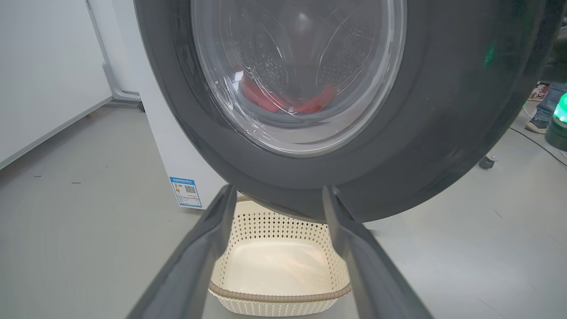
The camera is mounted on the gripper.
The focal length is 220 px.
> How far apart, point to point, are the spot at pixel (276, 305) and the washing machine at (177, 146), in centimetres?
37.8
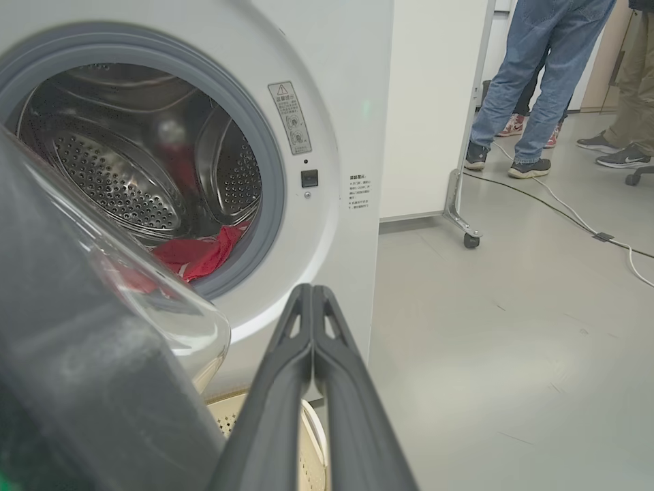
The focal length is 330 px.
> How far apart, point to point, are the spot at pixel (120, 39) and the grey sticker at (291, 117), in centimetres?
17.1
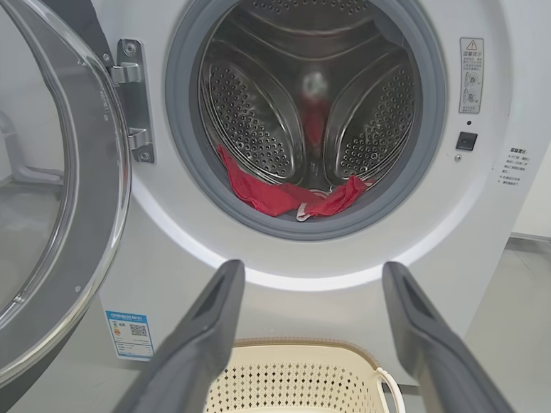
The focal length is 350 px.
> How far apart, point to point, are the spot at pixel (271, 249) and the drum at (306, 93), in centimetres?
37.0
